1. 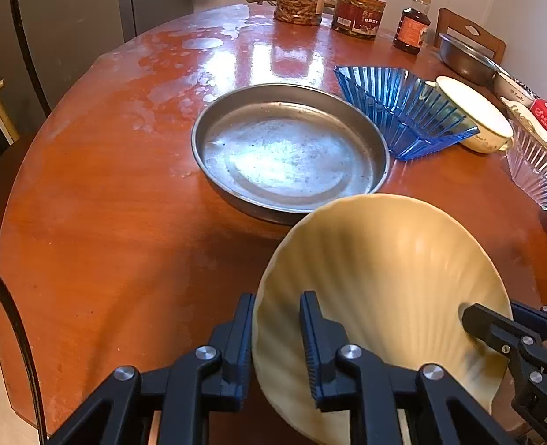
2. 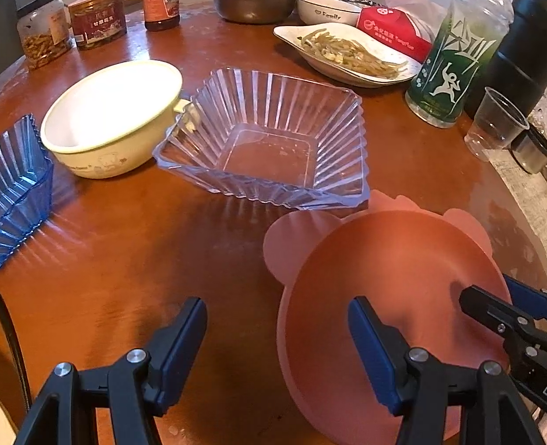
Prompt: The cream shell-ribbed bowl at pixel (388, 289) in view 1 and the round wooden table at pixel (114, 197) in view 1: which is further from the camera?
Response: the round wooden table

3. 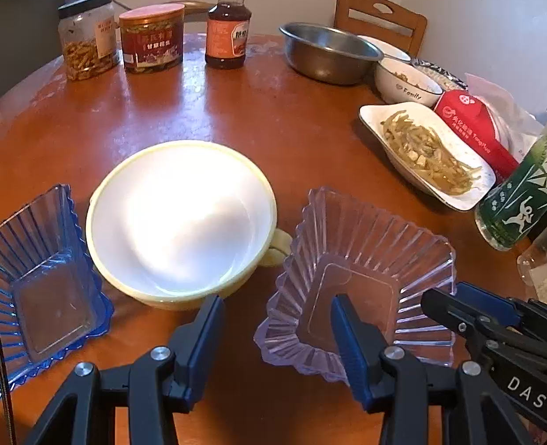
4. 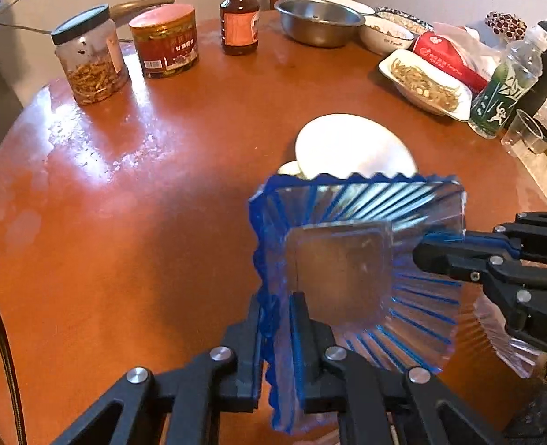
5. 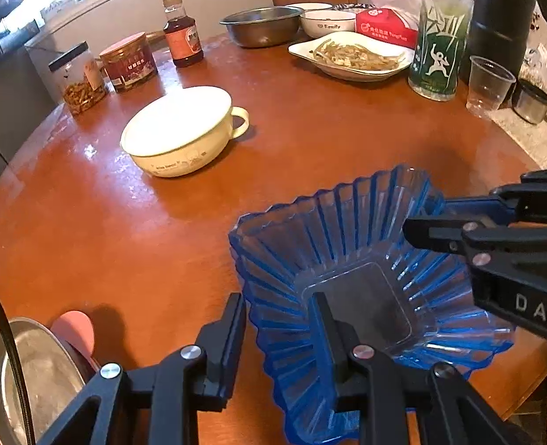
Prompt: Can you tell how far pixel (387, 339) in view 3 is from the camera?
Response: 164 mm

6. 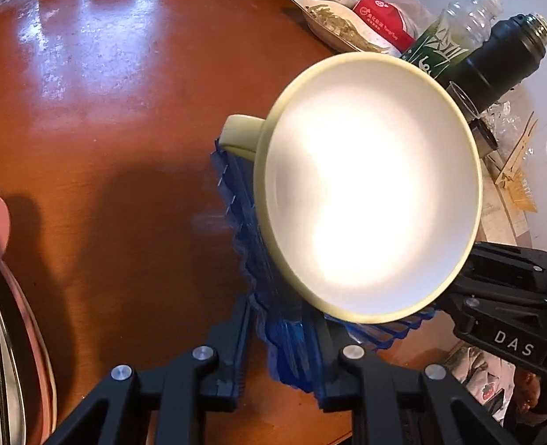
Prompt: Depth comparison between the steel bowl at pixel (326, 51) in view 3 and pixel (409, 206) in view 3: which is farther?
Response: the steel bowl at pixel (326, 51) in view 3

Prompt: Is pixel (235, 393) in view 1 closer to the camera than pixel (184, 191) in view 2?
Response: yes

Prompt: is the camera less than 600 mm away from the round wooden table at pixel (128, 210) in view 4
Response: yes

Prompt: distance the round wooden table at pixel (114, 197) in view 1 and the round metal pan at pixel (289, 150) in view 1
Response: 131 mm

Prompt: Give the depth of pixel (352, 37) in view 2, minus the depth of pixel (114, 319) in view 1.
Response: 202 mm

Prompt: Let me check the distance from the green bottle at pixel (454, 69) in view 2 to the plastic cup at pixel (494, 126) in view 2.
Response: 77 mm

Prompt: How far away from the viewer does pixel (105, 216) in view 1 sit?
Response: 155 mm

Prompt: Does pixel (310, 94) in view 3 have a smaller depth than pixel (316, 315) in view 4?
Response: no

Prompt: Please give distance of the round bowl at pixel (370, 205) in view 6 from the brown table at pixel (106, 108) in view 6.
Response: 182 mm

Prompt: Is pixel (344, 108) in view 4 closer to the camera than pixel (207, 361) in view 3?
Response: no

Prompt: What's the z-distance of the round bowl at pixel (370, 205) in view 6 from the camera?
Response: 122 mm

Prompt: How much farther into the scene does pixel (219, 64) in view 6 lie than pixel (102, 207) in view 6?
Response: 81 mm

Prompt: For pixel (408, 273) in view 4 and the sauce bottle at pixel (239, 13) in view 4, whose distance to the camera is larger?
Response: the sauce bottle at pixel (239, 13) in view 4

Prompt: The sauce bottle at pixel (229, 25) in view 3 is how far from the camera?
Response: 290 mm

